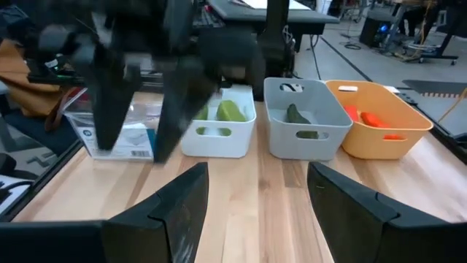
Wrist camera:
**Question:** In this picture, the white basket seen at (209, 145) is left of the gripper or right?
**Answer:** Left, judging by the image.

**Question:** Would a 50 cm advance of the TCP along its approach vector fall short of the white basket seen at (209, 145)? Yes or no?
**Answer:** no

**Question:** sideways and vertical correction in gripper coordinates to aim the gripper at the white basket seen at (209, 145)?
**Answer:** Move 5.8 cm to the left and 10.6 cm down.

